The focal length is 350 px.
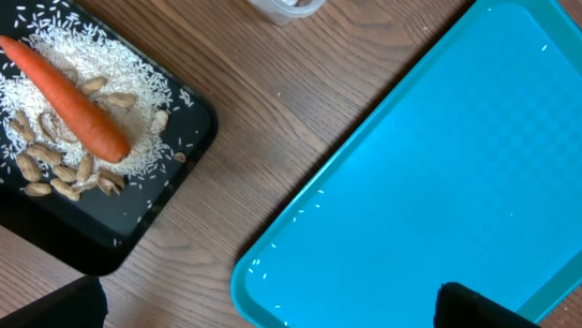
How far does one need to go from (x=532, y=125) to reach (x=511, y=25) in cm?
10.0

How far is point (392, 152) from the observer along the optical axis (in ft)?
1.128

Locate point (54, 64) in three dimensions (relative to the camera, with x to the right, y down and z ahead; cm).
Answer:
(-19.8, -8.3, 28.0)

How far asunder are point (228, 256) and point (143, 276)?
8.7cm

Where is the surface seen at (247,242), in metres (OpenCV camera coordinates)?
(-0.044, 0.079, 0.344)

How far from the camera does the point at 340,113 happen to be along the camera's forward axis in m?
0.332

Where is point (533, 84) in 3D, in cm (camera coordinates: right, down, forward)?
(23.5, -7.7, 35.1)

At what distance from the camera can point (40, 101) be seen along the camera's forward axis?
0.285 metres

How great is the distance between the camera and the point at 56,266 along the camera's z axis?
0.321m

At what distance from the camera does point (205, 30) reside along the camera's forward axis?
301 millimetres

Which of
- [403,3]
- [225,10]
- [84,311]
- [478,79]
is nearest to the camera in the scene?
[84,311]

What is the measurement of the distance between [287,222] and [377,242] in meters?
0.097

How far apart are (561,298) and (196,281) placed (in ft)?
1.290

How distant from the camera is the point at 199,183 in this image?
12.84 inches

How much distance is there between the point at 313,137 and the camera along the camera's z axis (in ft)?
1.092

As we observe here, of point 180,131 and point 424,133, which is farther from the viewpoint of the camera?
point 424,133

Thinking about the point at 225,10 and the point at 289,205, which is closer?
the point at 225,10

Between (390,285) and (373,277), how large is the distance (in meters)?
0.022

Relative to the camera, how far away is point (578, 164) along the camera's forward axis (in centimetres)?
37.5

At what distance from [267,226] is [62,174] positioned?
0.635 feet

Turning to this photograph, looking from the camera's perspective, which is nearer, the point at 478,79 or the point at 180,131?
the point at 180,131

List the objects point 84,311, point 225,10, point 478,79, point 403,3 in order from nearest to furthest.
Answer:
point 84,311 < point 225,10 < point 403,3 < point 478,79

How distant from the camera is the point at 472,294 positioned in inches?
3.33
